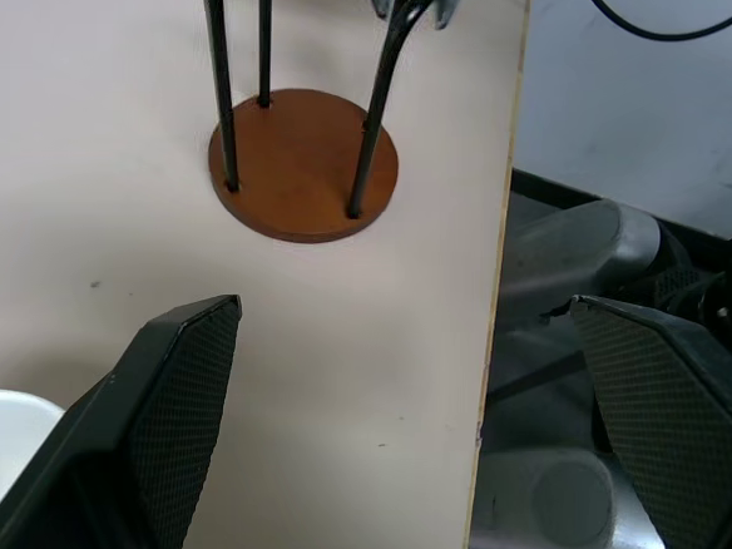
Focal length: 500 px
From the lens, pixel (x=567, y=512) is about 34 centimetres away.
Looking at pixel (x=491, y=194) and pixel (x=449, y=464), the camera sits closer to pixel (x=449, y=464).
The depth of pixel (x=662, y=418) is 8 centimetres.
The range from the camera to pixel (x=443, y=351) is 25 centimetres.
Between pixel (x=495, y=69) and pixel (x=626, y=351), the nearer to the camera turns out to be pixel (x=626, y=351).
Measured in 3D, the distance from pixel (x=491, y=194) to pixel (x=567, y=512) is 22 centimetres.
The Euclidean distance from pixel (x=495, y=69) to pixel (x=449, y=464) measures 27 centimetres.
